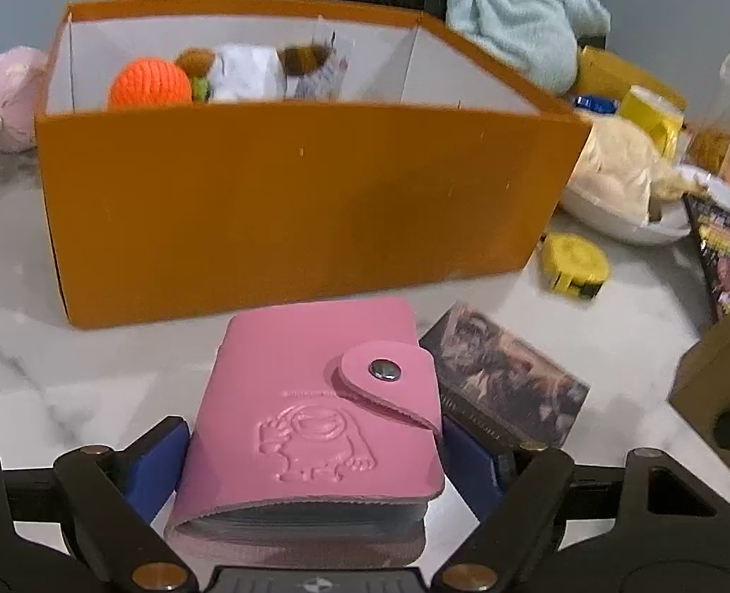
So is the orange knitted ball at (149,85) further from the camera than 13 inches, would you say? Answer in JSON.
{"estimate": false}

12 inches: is pixel (54,136) farther than that from the camera? Answer in JSON.
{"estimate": false}

How far is the orange box at (303,206) from me, looking through this camera? Measure in inches. Answer in JSON.
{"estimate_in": 9.5}

More than 26 inches between the camera and the pink yarn ball at (8,90)? Answer in JSON.
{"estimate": false}

what is distance of pixel (329,322) to the camera
Measure in inches. Answer in JSON.
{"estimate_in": 6.6}

How far from the plush toy at (246,72) is the orange box at (303,206)? Measure in inches. Answer in JSON.
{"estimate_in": 3.0}

